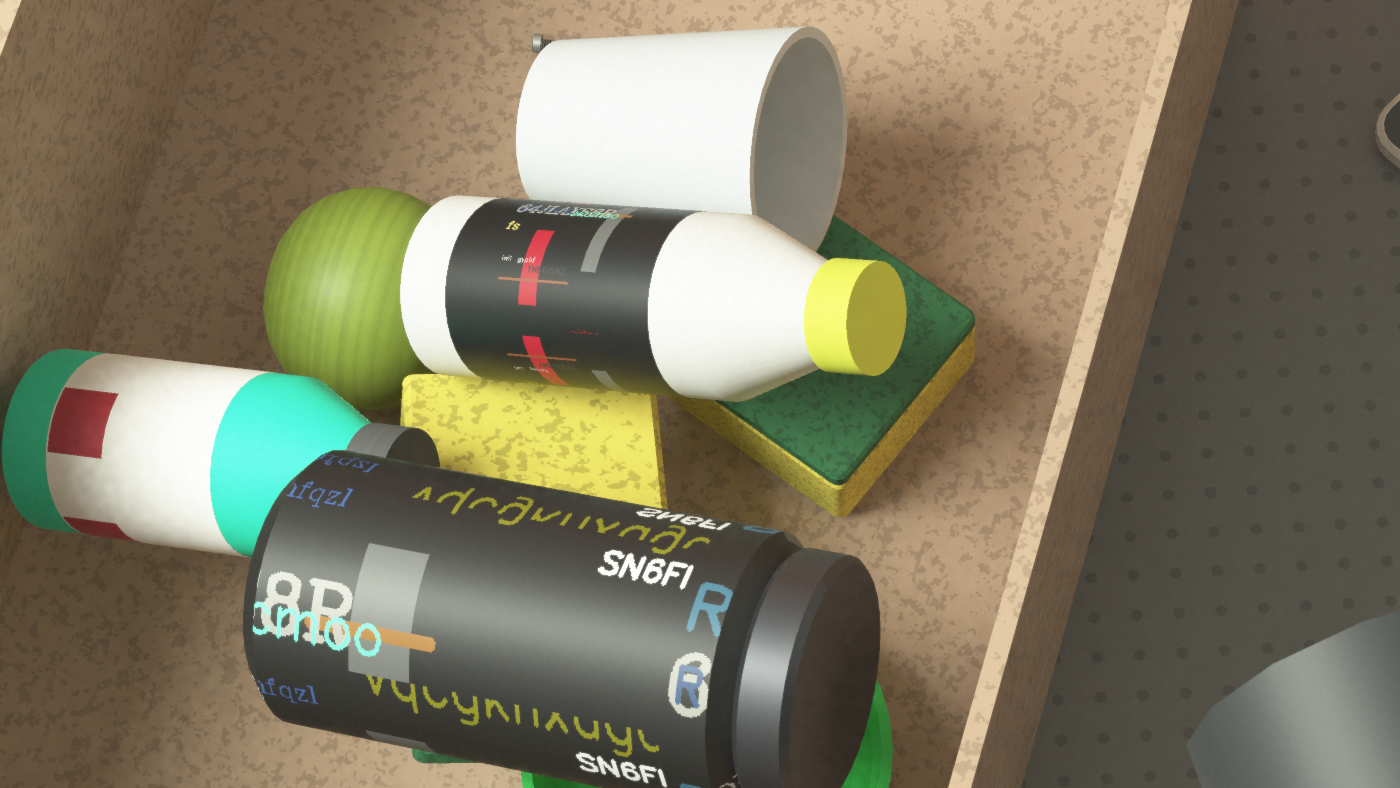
Estimate the distance between the camera and the cup at <690, 124>. I need it in meters.
Answer:
1.34
Estimate the distance between the camera and the surface at <1338, 358>. I need it in meters.
Answer:
1.40
Estimate the distance between the camera and the surface at <945, 2>. I need it in meters.
Answer:
1.45
